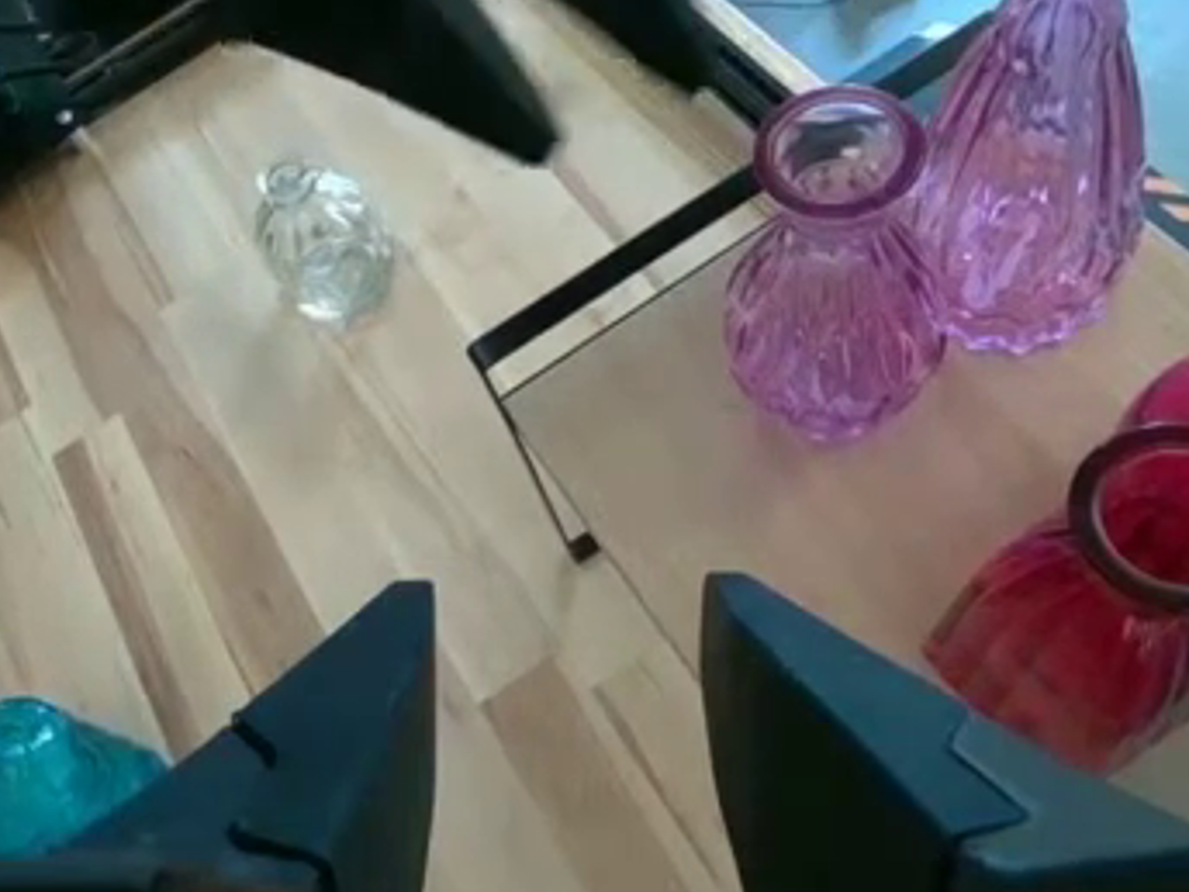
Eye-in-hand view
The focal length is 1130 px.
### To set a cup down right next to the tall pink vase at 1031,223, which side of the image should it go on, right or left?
right

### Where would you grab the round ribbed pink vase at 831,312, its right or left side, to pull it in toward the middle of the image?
left

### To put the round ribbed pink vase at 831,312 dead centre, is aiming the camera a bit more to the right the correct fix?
yes

